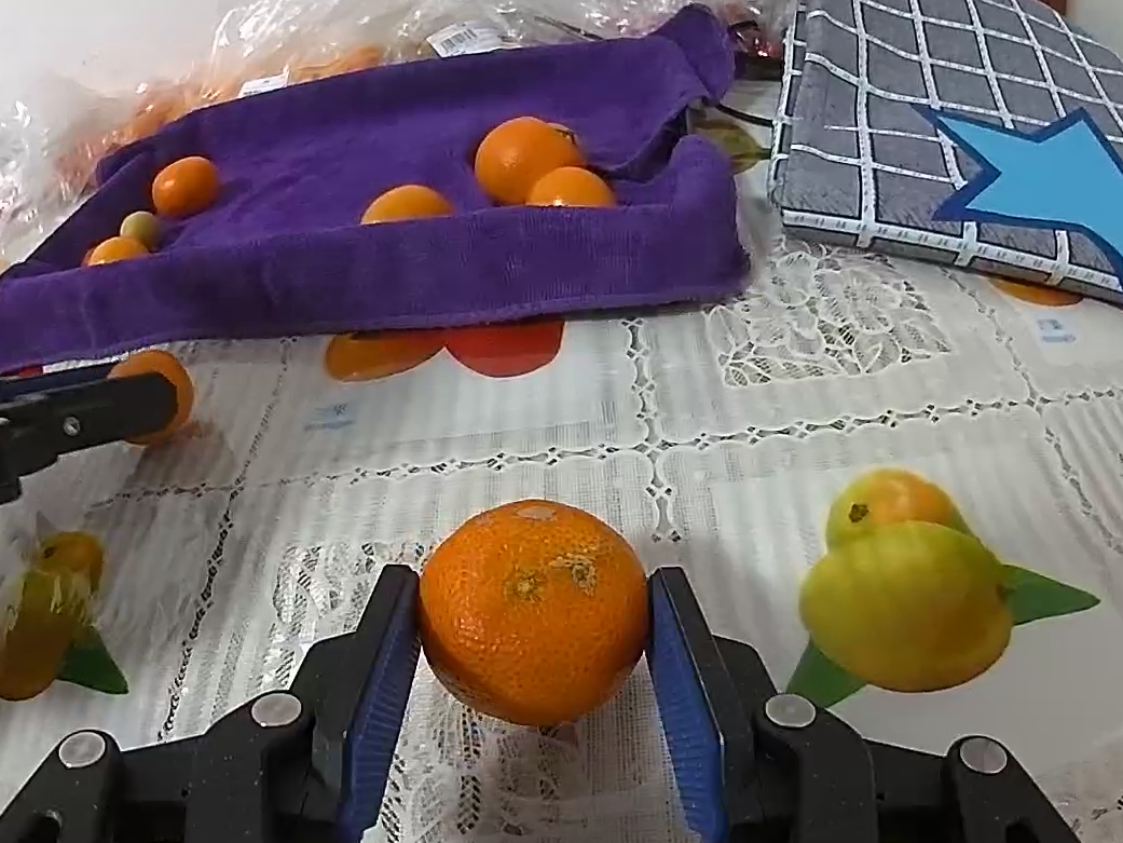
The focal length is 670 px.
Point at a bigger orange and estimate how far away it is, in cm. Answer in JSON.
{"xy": [534, 594], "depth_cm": 9.9}
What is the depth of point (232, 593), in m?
0.160
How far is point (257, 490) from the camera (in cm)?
18.7
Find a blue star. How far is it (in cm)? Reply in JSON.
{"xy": [1062, 175], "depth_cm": 20.9}
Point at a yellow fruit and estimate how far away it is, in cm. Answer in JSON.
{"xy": [906, 608], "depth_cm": 12.8}
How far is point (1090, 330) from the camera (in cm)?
17.5
